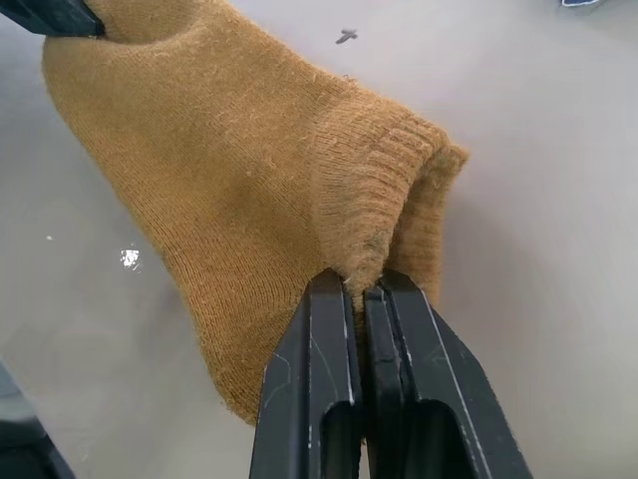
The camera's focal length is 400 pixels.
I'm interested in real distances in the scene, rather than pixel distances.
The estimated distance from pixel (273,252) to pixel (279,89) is 5.2 centimetres.
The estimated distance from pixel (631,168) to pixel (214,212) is 12.5 centimetres.
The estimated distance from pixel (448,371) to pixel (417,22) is 14.3 centimetres.
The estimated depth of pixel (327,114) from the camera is 10.9 centimetres.
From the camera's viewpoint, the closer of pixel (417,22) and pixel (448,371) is pixel (448,371).
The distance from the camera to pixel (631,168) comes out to 11.7 centimetres.
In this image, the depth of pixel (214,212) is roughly 11.7 centimetres.
